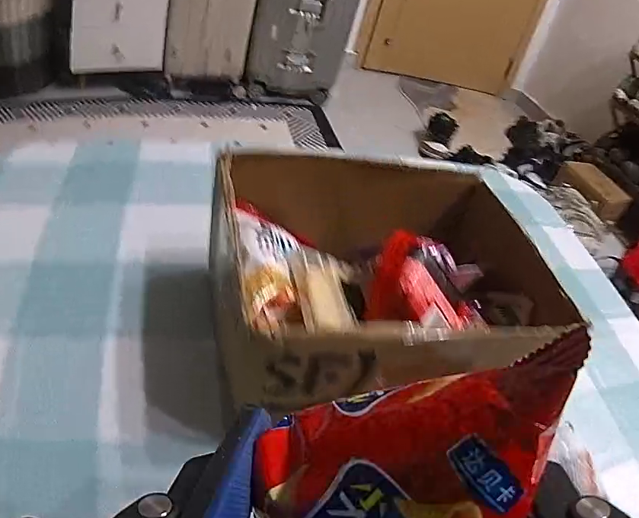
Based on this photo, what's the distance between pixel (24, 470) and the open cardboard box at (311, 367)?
180 millimetres.
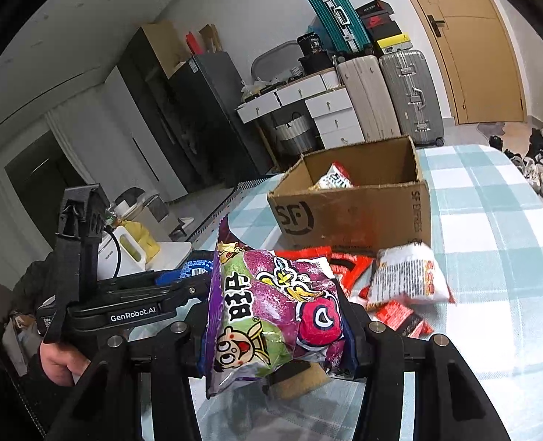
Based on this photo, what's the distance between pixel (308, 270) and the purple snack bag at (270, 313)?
30 millimetres.
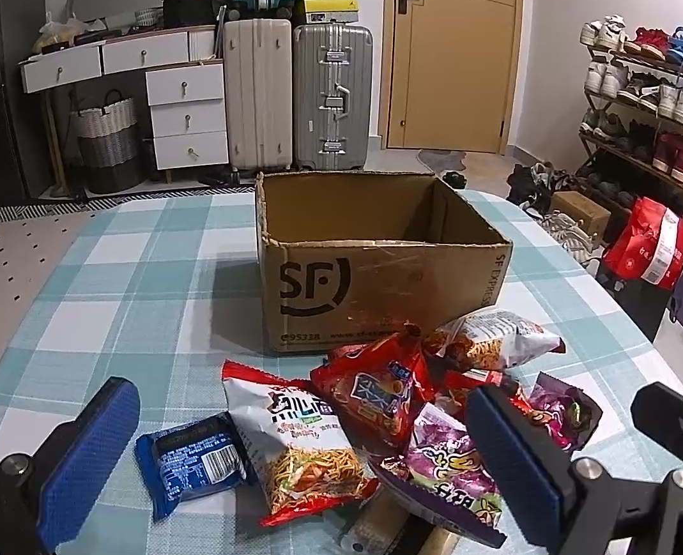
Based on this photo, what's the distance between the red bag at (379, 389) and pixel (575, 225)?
1658 millimetres.
